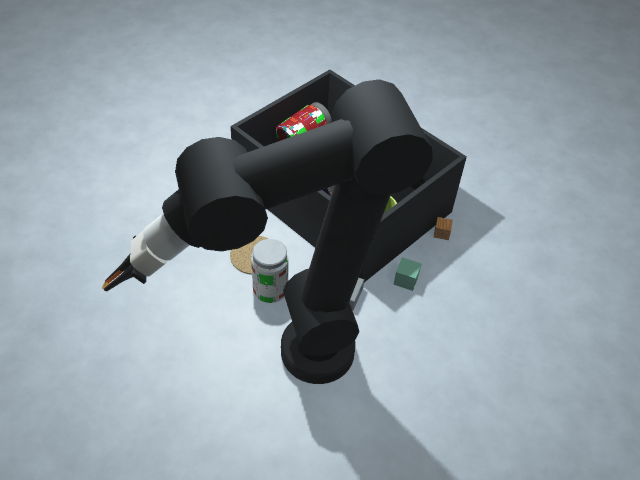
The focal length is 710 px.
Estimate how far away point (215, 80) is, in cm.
187.6
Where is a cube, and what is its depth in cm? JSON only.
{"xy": [443, 228], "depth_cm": 152.2}
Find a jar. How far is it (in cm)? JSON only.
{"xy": [269, 270], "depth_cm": 133.6}
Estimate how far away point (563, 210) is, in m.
1.617
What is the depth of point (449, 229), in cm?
152.0
